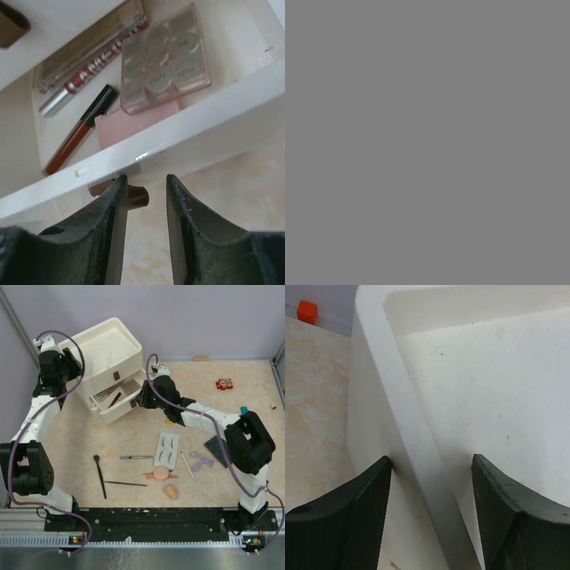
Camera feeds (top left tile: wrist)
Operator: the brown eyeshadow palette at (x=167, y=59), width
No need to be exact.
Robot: About 65mm.
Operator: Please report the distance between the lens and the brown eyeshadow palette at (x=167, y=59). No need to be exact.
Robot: About 177mm.
